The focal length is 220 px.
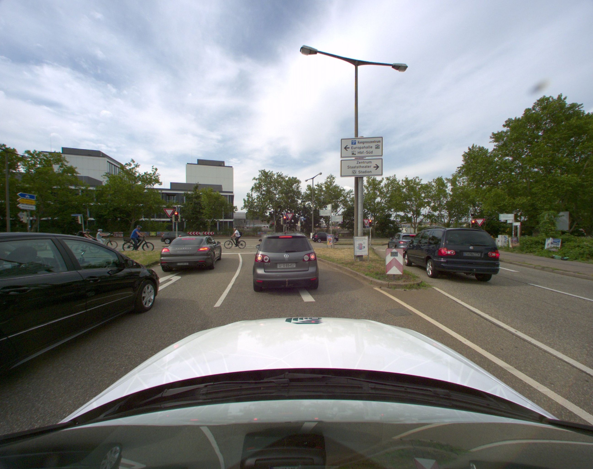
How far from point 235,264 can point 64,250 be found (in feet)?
25.6

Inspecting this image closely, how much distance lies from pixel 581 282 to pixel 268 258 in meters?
10.7

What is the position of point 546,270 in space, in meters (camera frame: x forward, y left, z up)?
(10.28, -11.38, -1.69)

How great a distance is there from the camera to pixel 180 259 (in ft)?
26.8

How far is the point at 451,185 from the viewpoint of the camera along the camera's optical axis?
183ft

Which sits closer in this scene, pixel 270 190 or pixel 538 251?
pixel 538 251

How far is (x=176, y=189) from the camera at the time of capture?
6037 centimetres

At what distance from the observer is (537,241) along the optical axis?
1706 cm

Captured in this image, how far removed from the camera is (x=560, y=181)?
94.5 ft

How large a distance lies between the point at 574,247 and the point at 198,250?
865 inches

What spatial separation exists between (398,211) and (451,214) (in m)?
20.8

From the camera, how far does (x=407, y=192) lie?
5512cm

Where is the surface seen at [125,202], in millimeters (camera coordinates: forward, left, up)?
(35778, 28314, 4843)

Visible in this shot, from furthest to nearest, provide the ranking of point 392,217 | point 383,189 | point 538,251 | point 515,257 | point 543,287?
1. point 392,217
2. point 383,189
3. point 538,251
4. point 515,257
5. point 543,287

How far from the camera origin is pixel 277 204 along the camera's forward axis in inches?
1662

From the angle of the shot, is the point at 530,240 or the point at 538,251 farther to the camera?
the point at 530,240

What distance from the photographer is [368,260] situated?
10221 mm

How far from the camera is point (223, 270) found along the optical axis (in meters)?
9.22

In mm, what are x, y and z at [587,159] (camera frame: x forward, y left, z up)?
(30797, -39752, 10065)

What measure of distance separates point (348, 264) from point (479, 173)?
38.5 meters

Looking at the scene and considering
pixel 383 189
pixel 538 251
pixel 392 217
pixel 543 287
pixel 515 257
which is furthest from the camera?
pixel 392 217

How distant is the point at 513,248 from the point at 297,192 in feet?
102

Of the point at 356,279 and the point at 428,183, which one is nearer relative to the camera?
the point at 356,279
